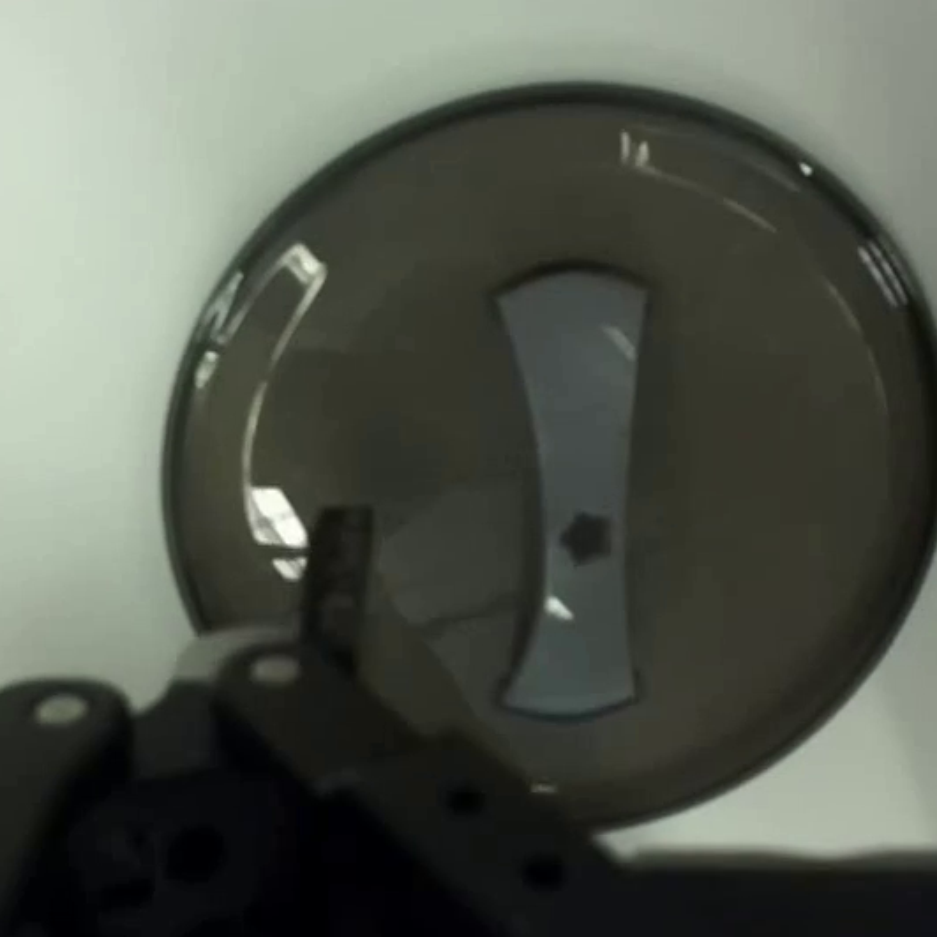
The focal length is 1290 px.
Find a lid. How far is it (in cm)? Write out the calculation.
Location: (565, 329)
Opposite edges: (242, 258), (911, 595)
Size in the image = sqrt((911 - 242)^2 + (595 - 258)^2) = 749 px
Actual size ≈ 10.9 cm
Distance from the camera = focal length * actual size / size in the image = 1290 * 10.9 / 749 = 18.8 cm
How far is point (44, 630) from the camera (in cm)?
18.7
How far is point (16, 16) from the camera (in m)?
0.162
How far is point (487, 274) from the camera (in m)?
0.172
